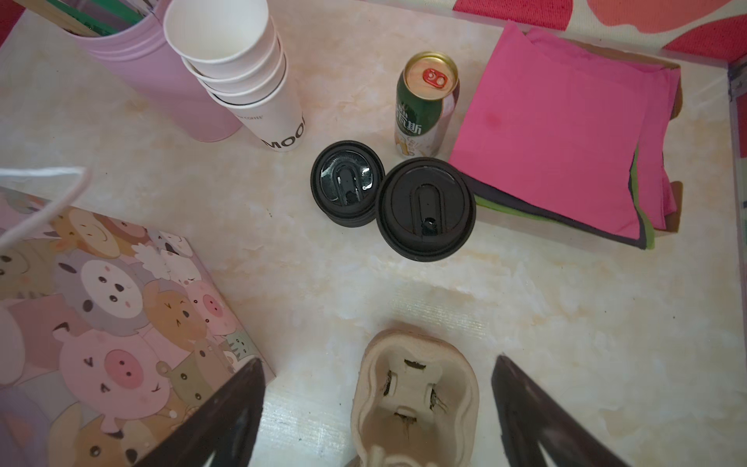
Set the gripper width for the napkins @ x=565, y=121: how wide is it?
=> Approximately 24.1 centimeters
If I'm looking through this camera, how far away is the napkins @ x=565, y=121?
=> Approximately 31.0 centimeters
What's farther from the viewpoint: the desk @ x=323, y=283 or the takeout coffee @ x=426, y=208?
=> The desk
